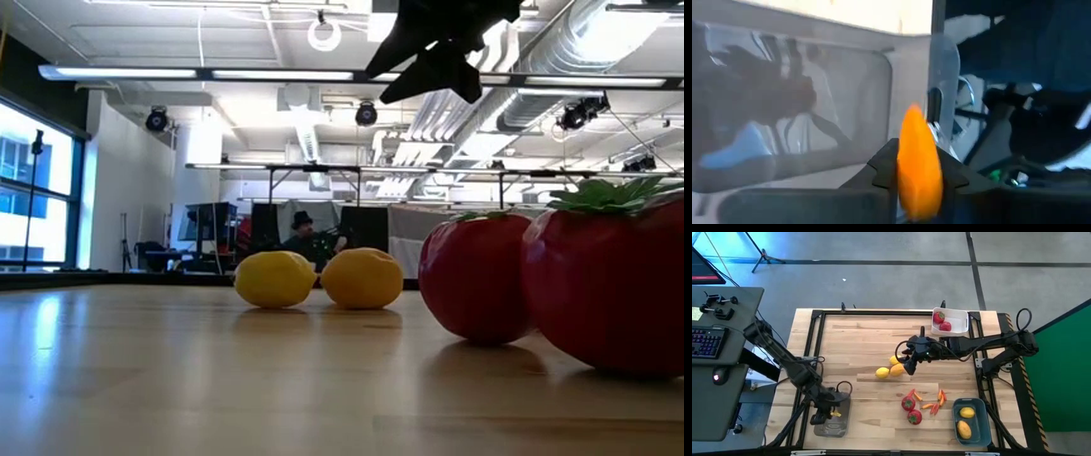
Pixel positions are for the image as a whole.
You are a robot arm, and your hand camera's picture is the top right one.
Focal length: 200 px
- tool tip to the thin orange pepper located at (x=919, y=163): 3.7 cm
